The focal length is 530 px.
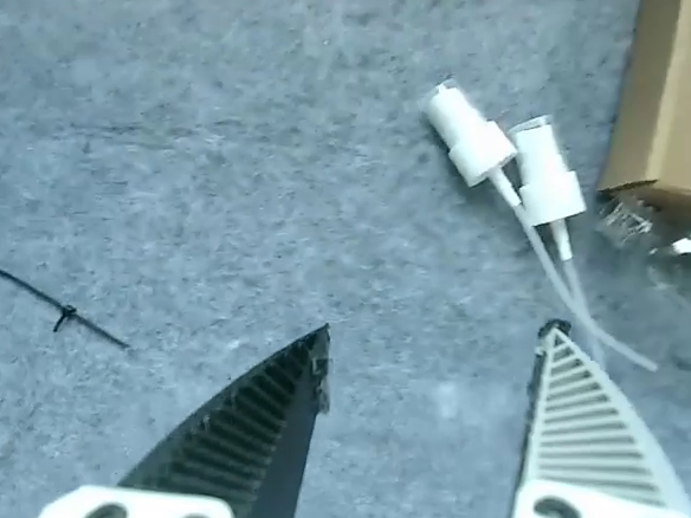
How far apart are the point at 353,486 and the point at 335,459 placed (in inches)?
0.59

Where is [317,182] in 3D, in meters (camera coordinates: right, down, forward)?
(-0.012, -0.034, 0.239)

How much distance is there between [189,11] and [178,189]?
7.9 cm

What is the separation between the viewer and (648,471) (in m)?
0.081

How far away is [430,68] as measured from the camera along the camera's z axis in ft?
0.760

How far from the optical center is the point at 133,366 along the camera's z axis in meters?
0.252

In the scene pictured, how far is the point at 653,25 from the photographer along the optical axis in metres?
0.203

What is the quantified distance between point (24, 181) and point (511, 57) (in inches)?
8.98

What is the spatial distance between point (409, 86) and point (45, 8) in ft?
0.564

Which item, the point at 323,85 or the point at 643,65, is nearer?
the point at 643,65

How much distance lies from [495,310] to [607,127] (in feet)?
0.296

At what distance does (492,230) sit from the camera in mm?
233

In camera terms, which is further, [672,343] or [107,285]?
[107,285]

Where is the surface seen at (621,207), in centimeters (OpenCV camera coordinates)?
(10.9, -2.0, 21.3)

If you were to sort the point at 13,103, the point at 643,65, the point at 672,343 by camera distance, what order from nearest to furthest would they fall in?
the point at 643,65 → the point at 672,343 → the point at 13,103

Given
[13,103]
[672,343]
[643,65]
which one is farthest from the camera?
[13,103]

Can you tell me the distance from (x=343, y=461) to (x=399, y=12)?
20.2 cm

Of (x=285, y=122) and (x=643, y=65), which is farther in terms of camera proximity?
(x=285, y=122)

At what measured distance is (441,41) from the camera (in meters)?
0.231

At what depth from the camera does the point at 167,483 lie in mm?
84

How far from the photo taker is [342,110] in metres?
0.236

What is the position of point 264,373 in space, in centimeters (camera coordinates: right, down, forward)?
(-1.7, 2.4, 11.4)

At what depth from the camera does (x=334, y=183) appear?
0.782ft
